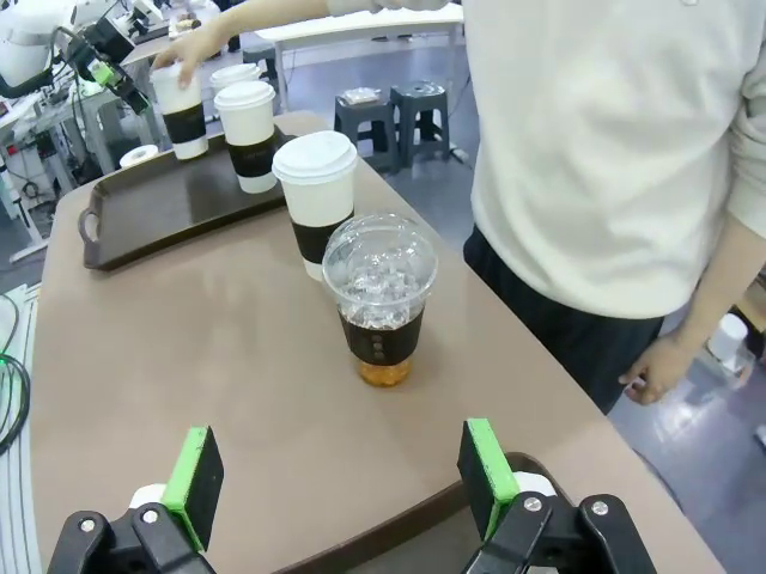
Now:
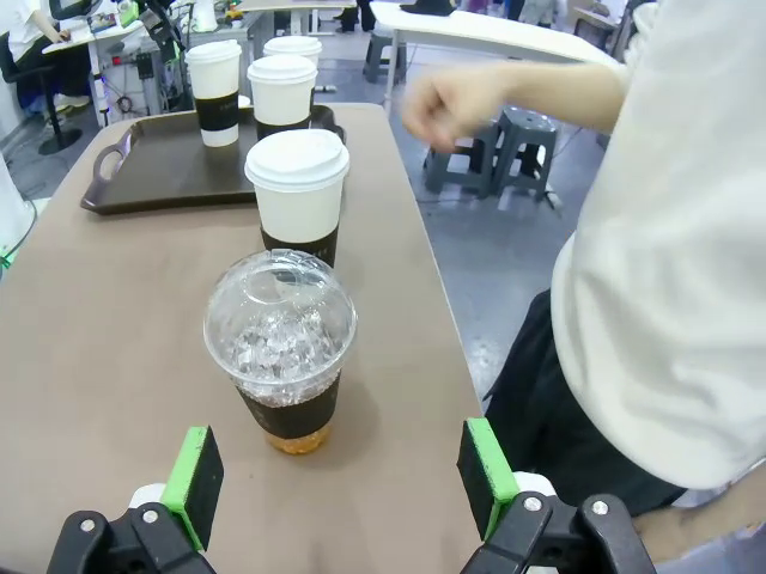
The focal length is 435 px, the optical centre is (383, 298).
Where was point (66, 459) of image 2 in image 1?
hidden
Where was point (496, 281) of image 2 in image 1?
hidden
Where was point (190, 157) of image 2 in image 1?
[165, 198]
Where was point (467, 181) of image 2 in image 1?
[376, 162]
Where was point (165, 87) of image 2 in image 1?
[65, 162]
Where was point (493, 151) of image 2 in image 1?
[393, 127]
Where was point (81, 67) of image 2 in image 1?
out of view
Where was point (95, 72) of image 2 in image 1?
[1, 164]
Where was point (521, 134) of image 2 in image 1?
[414, 104]
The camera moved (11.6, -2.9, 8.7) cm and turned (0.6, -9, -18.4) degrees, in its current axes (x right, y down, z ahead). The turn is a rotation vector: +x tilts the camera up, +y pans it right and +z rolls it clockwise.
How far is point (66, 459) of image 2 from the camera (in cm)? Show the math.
In image 1: hidden, so can't triangulate
Estimated depth ≈ 29.9 cm
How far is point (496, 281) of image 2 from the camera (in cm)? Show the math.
In image 1: hidden, so can't triangulate
Estimated depth ≈ 177.8 cm
